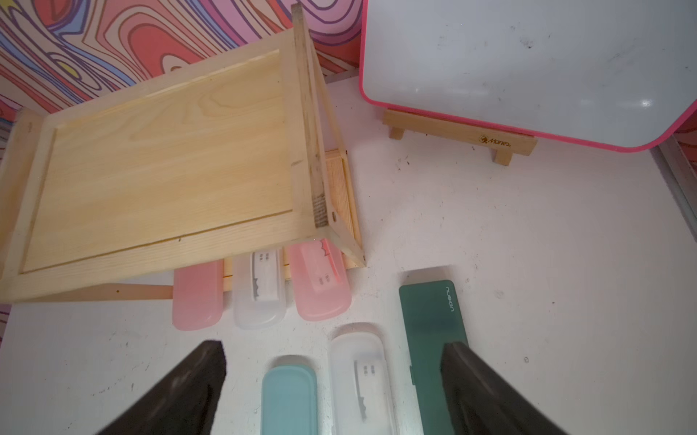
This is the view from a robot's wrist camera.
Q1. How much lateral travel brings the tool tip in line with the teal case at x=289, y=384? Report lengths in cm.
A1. Left: 6.6 cm.

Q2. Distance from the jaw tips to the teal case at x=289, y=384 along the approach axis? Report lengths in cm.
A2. 13.6 cm.

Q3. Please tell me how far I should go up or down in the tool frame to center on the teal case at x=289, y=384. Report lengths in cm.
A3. Down: 24.5 cm.

